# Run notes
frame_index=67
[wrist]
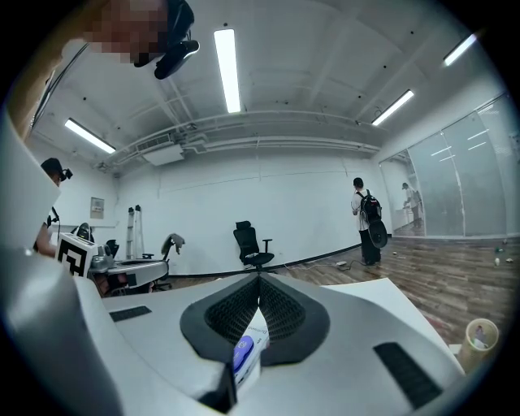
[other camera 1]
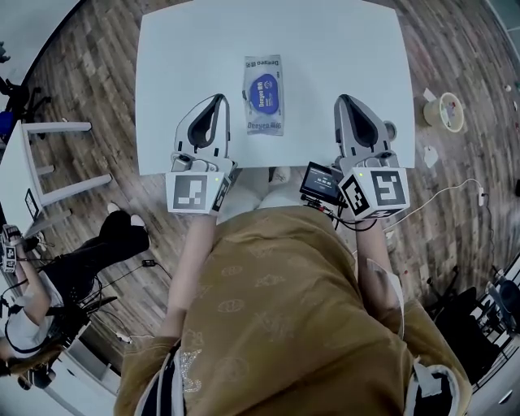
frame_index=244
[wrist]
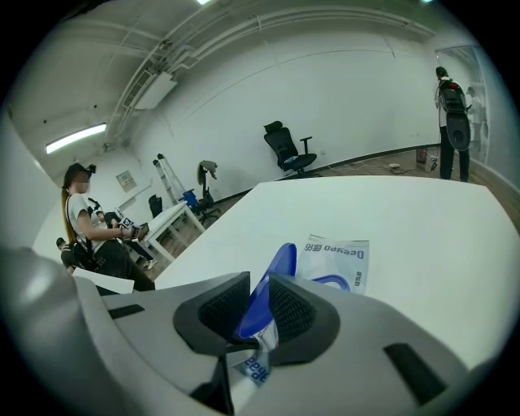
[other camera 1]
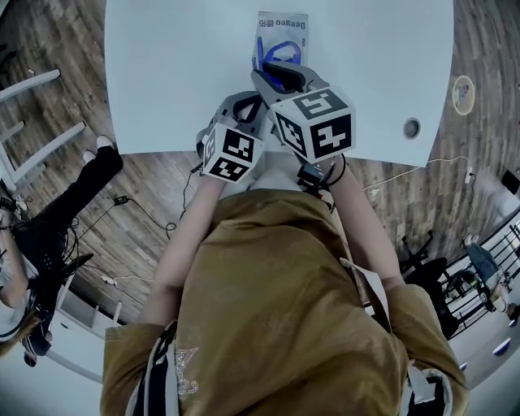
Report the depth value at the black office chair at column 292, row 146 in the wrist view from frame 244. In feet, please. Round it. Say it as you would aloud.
Six feet
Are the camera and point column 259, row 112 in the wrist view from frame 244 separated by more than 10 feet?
No
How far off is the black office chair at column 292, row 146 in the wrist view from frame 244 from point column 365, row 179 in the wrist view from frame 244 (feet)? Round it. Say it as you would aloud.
Six feet
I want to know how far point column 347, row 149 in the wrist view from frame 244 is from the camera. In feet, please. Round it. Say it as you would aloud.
Six feet
